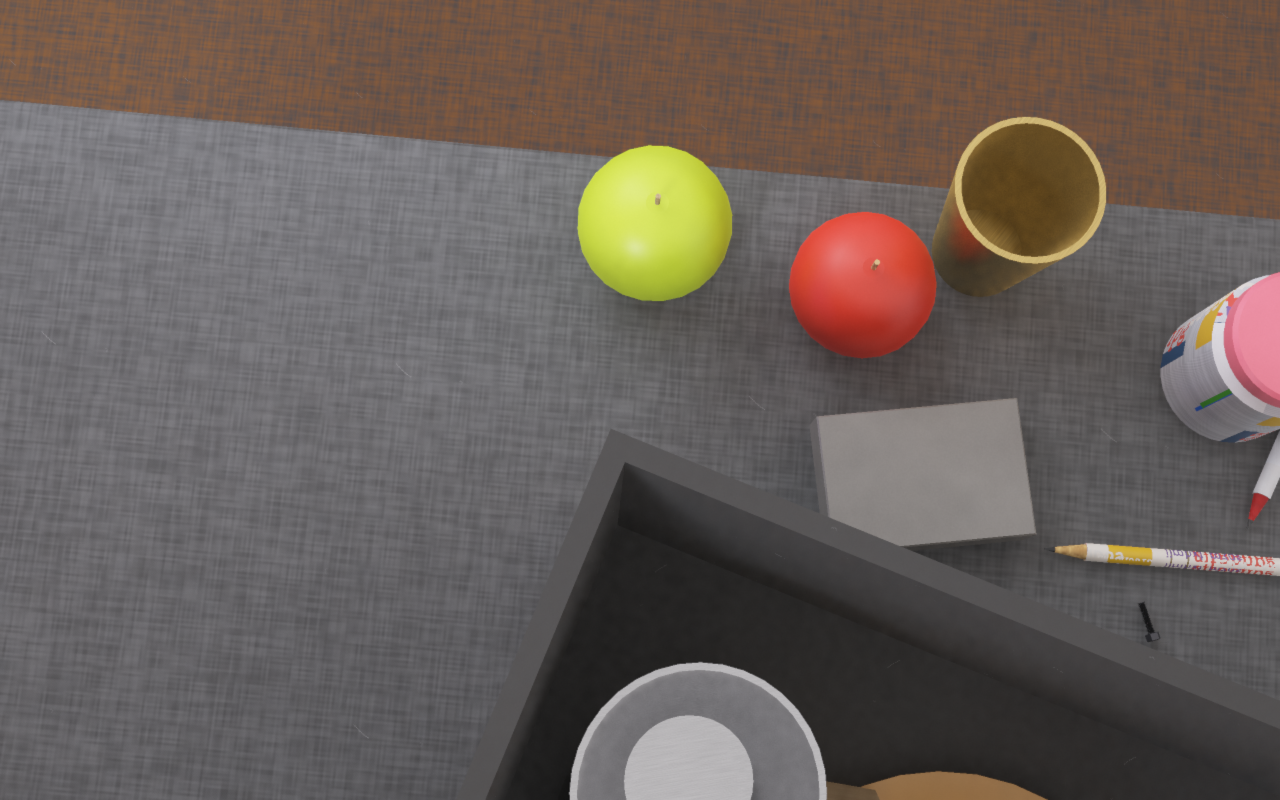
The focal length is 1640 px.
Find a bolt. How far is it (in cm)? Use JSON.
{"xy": [1149, 626], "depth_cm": 81.3}
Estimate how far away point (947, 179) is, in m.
1.82
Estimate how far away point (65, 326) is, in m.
0.83
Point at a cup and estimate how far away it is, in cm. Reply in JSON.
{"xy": [1017, 205], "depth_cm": 83.1}
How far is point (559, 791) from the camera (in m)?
0.79
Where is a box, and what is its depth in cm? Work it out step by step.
Position in the image: (926, 474)
Edges: (817, 487), (1026, 468)
Size in pixels = √((1026 - 817)² + (487 - 468)²) = 210 px
True size ≈ 10.3 cm
Distance from the camera = focal length × true size / size in pixels = 1640 × 10.3 / 210 = 80.4 cm
